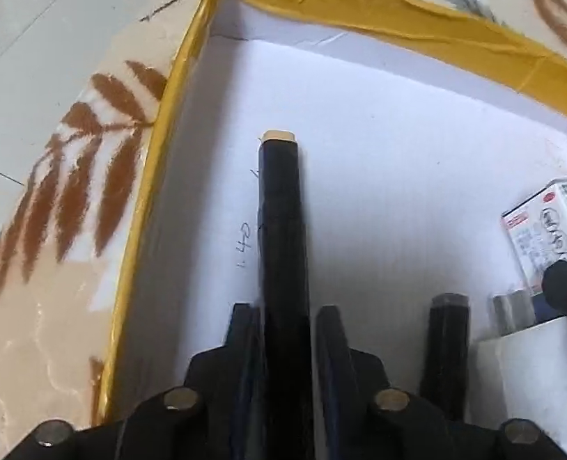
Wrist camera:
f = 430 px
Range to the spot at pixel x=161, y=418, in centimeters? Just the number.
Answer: 7.3
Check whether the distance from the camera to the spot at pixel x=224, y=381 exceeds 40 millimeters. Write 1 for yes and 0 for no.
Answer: 1
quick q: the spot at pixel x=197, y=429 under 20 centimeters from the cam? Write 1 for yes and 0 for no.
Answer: 1
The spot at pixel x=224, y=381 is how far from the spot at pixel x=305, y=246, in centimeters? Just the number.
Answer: 5.8
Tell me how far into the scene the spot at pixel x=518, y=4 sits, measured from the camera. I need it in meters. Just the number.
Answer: 0.251
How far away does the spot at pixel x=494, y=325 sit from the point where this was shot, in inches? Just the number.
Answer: 6.0
